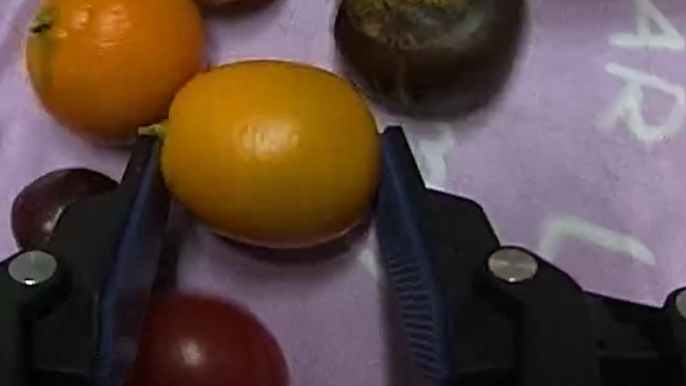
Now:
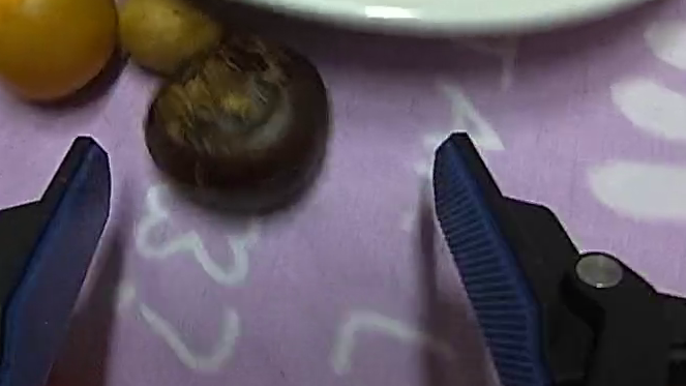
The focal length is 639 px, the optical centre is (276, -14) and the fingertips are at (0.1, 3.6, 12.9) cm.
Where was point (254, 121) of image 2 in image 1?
[457, 13]
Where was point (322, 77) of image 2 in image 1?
out of view
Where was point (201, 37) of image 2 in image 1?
out of view
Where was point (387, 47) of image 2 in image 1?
out of view
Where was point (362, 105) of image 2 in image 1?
[552, 3]
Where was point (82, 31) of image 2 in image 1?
out of view
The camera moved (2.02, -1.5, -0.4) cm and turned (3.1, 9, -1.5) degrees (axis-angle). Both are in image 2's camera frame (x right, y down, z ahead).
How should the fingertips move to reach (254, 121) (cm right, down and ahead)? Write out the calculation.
In image 1: (457, 13)
Lens distortion: small
With the camera's turn undone = (457, 13) rotated by (-3.1, -9, 1.5) degrees = (352, 50)
Parallax in x = 352 − 254 = 98 px
Pixels from centre = 352 − 276 = 76 px
Depth = (focal length × move right − pixels from centre × move ahead) / parallax = (639 × 2.02 − 76 × (-0.4)) / 98 = (1290.78 − (-30.4)) / 98 = 1321.18 / 98 = 13.5 cm
Right of the camera = (x − centre x) × depth / focal length = (254 − 276) × 13.5 / 639 = -0.5 cm
Down from the camera = (y − centre y) × depth / focal length = (121 − (-14)) × 13.5 / 639 = 2.9 cm
From the fingertips = (right, down, depth) − fingertips = (-0.5, 2.9, 13.5) − (0.1, 3.6, 12.9) = (-0.6, -0.7, 0.6) cm
Between the fingers? maybe
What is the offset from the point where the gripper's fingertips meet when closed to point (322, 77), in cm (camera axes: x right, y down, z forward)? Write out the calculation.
In image 1: out of view, so can't triangulate
Estimated depth ≈ 14.3 cm
Right of the camera = (x − centre x) × depth / focal length = (322 − 276) × 14.3 / 639 = 1.0 cm
Down from the camera = (y − centre y) × depth / focal length = (77 − (-14)) × 14.3 / 639 = 2.0 cm
From the fingertips = (right, down, depth) − fingertips = (1.0, 2.0, 14.3) − (0.1, 3.6, 12.9) = (0.9, -1.6, 1.4) cm
Between the fingers? no
